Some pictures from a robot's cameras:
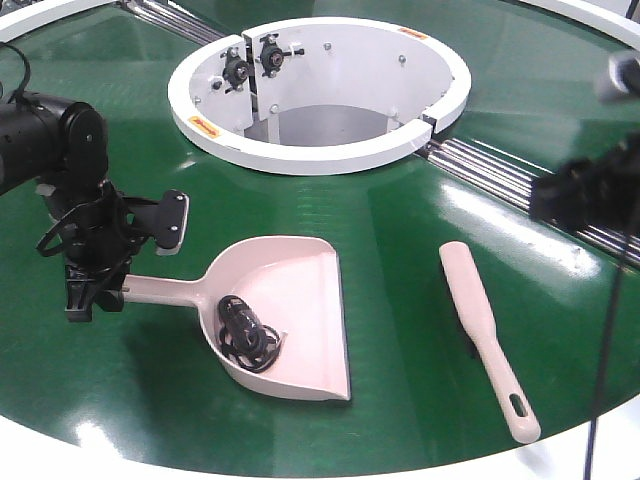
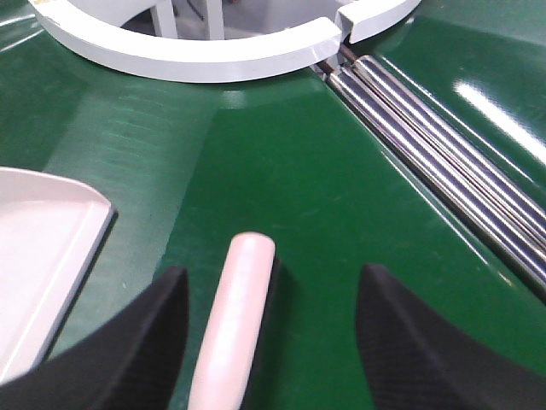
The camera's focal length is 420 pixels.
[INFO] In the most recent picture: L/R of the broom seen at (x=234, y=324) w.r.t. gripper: left
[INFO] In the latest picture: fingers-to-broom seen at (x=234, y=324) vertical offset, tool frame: down: 12.9 cm
